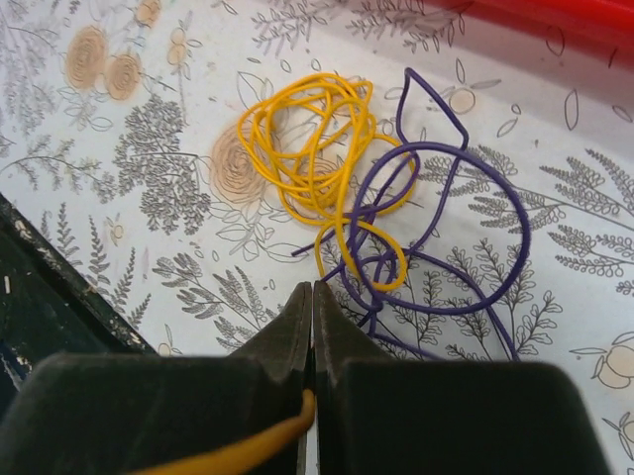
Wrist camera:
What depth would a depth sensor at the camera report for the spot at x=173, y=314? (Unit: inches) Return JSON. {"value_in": 7.7}
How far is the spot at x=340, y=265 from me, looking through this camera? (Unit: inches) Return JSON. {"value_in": 6.2}
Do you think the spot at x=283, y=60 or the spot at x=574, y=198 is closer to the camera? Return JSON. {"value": "spot at x=574, y=198"}
